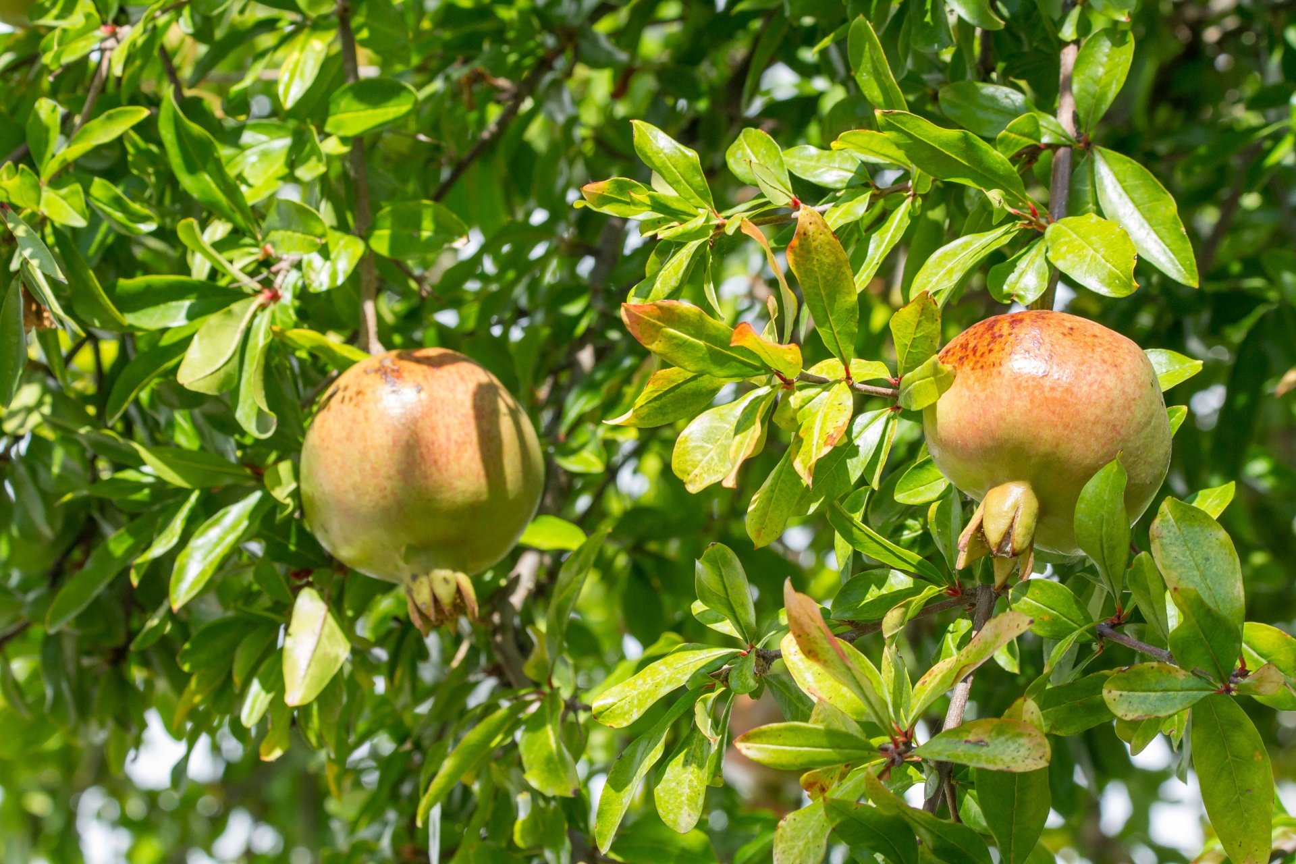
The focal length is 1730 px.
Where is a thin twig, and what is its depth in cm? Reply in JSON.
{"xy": [962, 693], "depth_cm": 50.8}
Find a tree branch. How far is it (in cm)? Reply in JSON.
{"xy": [1062, 158], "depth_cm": 60.4}
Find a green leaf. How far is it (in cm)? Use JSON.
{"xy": [634, 771], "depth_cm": 57.4}
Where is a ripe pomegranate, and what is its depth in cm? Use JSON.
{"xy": [420, 473], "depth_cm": 60.5}
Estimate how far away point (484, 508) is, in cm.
62.1
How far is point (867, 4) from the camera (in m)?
0.707
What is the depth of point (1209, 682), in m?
0.485
